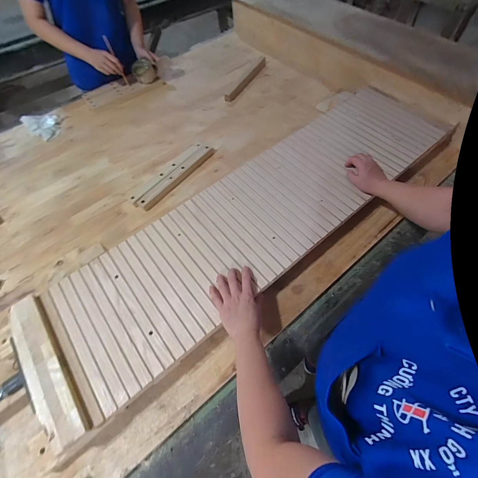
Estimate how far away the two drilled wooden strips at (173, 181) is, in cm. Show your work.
Endpoints: (136, 207), (207, 146)
Real size ≈ 30.8 cm
Size in pixels = sqrt((207 - 136)^2 + (207 - 146)^2) = 94 px
Focal length ≈ 250 px
Depth = focal length * real size / size in pixels = 250 * 30.8 / 94 = 81.9 cm
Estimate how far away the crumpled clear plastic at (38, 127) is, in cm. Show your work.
Endpoints: (19, 120), (61, 120)
Real size ≈ 15.9 cm
Size in pixels = 61 - 19 = 42 px
Depth = focal length * real size / size in pixels = 250 * 15.9 / 42 = 94.6 cm
